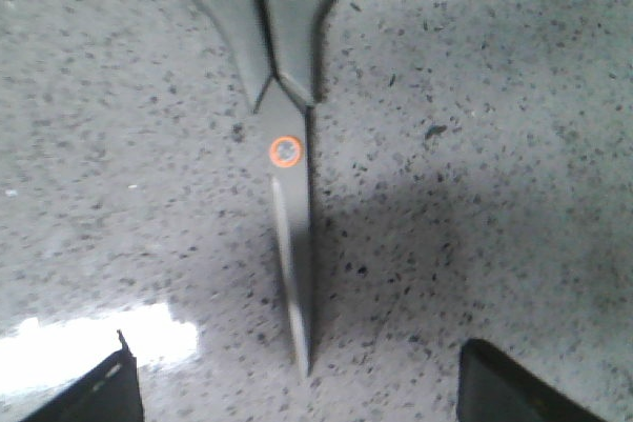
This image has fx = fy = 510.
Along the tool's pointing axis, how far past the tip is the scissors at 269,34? 9 centimetres
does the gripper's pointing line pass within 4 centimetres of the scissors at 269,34 no
